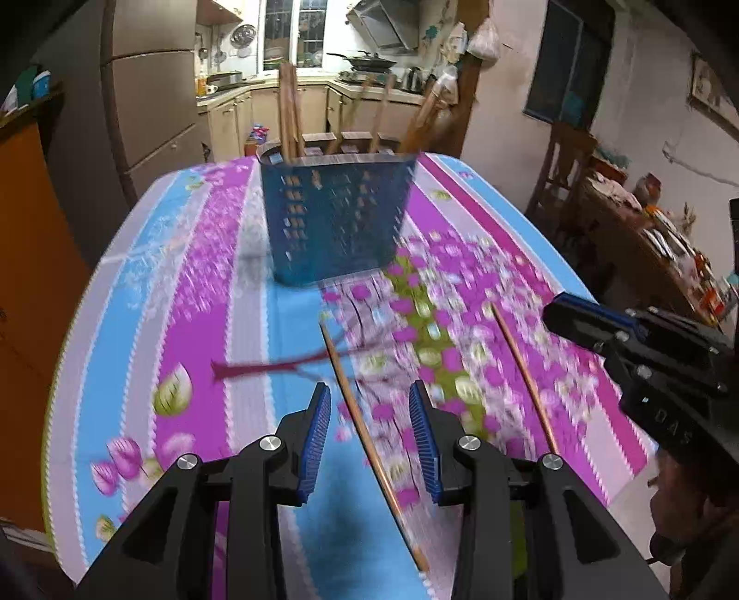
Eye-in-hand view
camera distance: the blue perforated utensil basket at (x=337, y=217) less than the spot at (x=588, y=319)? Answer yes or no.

no

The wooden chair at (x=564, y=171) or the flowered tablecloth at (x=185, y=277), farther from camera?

wooden chair

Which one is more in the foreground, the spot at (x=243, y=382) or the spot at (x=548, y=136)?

spot at (x=243, y=382)

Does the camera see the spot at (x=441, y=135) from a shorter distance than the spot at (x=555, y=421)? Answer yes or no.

no

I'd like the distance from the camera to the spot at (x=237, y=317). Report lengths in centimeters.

26.7

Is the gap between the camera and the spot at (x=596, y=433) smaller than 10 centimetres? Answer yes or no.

no

